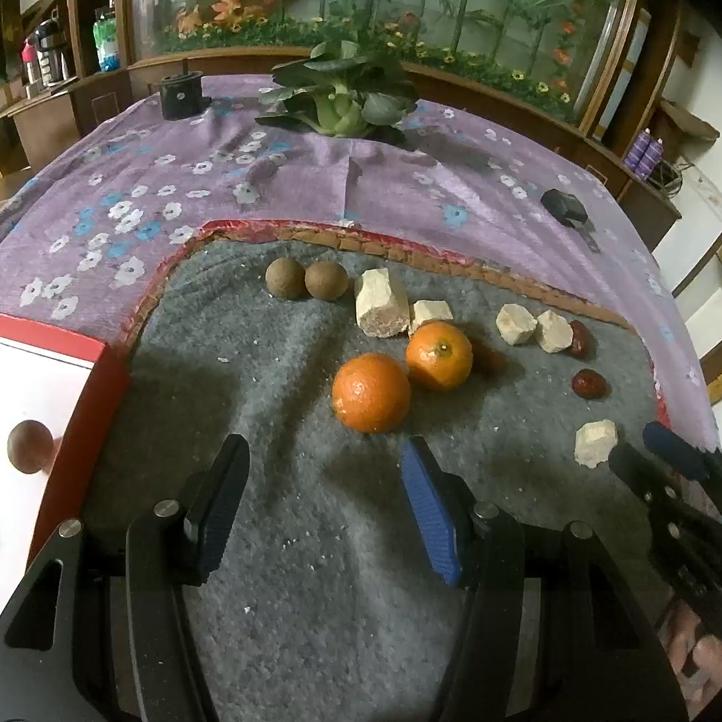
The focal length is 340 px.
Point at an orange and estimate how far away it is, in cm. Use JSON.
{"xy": [370, 392], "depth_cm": 13.5}
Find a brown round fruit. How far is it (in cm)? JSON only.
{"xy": [326, 279], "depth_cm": 17.2}
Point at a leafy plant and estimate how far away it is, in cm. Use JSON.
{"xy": [339, 91], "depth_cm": 26.9}
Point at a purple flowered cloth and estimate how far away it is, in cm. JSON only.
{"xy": [73, 251], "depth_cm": 20.6}
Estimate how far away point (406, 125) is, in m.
0.375
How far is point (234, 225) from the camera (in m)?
0.213
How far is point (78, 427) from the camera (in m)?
0.112
